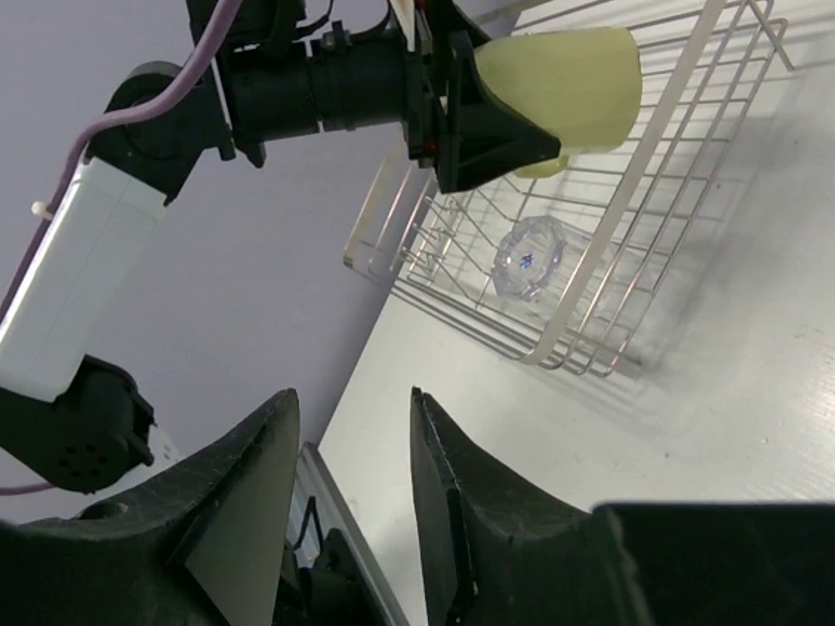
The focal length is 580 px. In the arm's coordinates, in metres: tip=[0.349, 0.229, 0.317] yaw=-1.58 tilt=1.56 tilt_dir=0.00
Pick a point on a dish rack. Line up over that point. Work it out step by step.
Dish rack: pixel (649, 202)
Spot straight below the gripper: right of the image
Offset right in the image ≈ -0.026 m
Offset up in the image ≈ 0.312 m
Image right, in the arm's axes = (cos(yaw), sin(yaw)) = (cos(-1.58), sin(-1.58)) = (-0.009, -1.000)
Image up, in the arm's axes = (-sin(yaw), cos(yaw)) = (1.000, -0.009)
Move = offset right × image right + offset up × image up = -0.026 × (-0.009, -1.000) + 0.312 × (1.000, -0.009) = (0.312, 0.023) m
New position = tip + move = (0.349, 0.229) + (0.312, 0.023) = (0.661, 0.252) m
Length of the move = √(0.312² + 0.023²) = 0.313 m
Lined up before moving (within 0.02 m)? 0.313 ≥ 0.02, so no
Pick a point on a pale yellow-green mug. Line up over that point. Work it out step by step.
Pale yellow-green mug: pixel (573, 82)
Spot straight below the gripper: right of the image
Offset right in the image ≈ 0.022 m, after correcting for the viewing angle (in raw pixels, the point is left of the landing spot)
Offset up in the image ≈ 0.273 m
Image right, in the arm's axes = (cos(yaw), sin(yaw)) = (cos(-1.58), sin(-1.58)) = (-0.009, -1.000)
Image up, in the arm's axes = (-sin(yaw), cos(yaw)) = (1.000, -0.009)
Move = offset right × image right + offset up × image up = 0.022 × (-0.009, -1.000) + 0.273 × (1.000, -0.009) = (0.273, -0.024) m
New position = tip + move = (0.349, 0.229) + (0.273, -0.024) = (0.622, 0.205) m
Length of the move = √(0.273² + (-0.024)²) = 0.274 m
Lined up before moving (within 0.02 m)? 0.274 ≥ 0.02, so no
